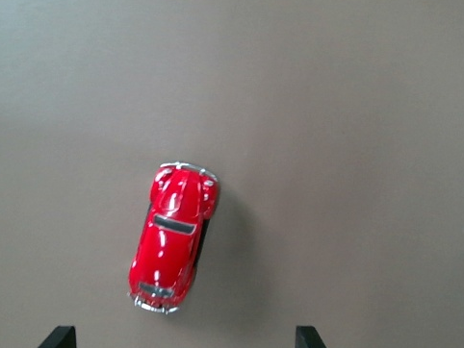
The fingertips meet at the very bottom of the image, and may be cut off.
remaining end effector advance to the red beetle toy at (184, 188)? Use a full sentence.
The approach depth from the fingertips to the red beetle toy at (184, 188) is about 10.0 centimeters.

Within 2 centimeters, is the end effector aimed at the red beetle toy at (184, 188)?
No.

